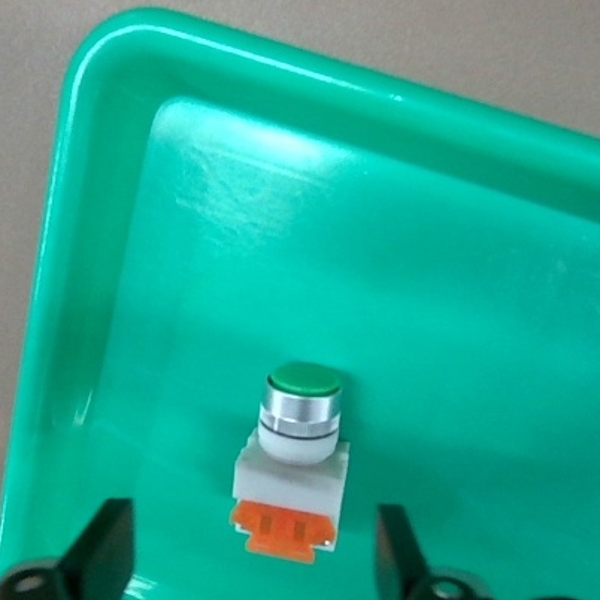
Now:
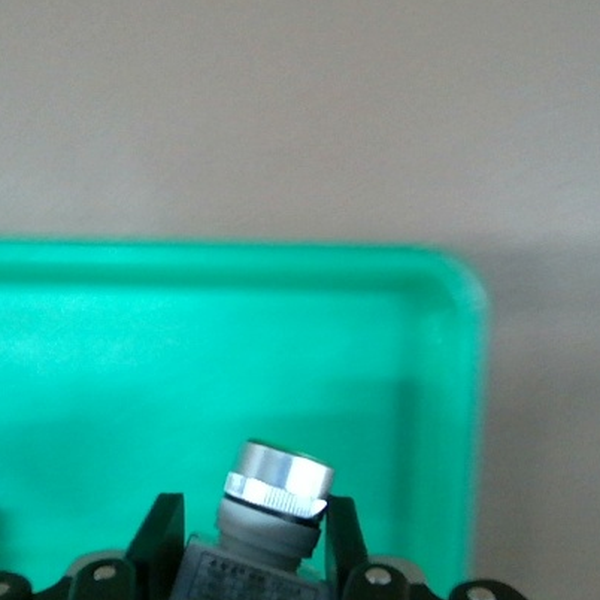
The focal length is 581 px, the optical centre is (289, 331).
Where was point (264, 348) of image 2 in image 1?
out of view
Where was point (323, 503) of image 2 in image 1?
moved
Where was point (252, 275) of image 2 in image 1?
out of view
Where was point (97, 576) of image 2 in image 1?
on the gripper
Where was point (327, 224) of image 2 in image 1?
out of view
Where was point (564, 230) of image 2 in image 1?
out of view
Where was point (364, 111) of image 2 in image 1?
out of view
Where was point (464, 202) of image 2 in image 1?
out of view
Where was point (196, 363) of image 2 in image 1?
out of view
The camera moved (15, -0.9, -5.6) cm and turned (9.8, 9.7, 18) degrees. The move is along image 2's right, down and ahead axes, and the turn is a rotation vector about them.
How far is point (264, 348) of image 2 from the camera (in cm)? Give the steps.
In image 1: out of view, so can't triangulate
Depth ≈ 26.2 cm
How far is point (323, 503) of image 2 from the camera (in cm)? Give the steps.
In image 1: it moved, so can't triangulate
Depth ≈ 14.6 cm
